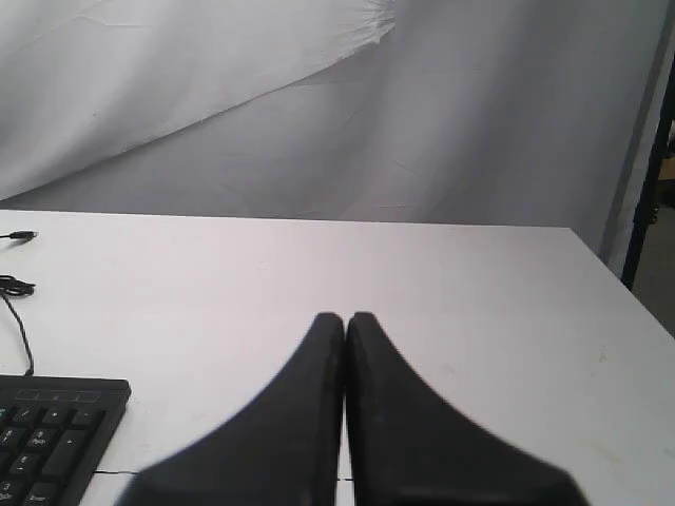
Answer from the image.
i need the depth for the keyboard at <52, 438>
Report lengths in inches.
Maybe 12.7 inches.

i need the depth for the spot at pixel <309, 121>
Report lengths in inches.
Maybe 35.6 inches.

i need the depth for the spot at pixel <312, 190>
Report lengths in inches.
Maybe 38.0 inches.

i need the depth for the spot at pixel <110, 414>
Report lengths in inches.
Maybe 13.7 inches.

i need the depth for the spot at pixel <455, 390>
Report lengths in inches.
Maybe 16.0 inches.

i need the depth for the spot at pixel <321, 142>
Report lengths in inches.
Maybe 36.3 inches.

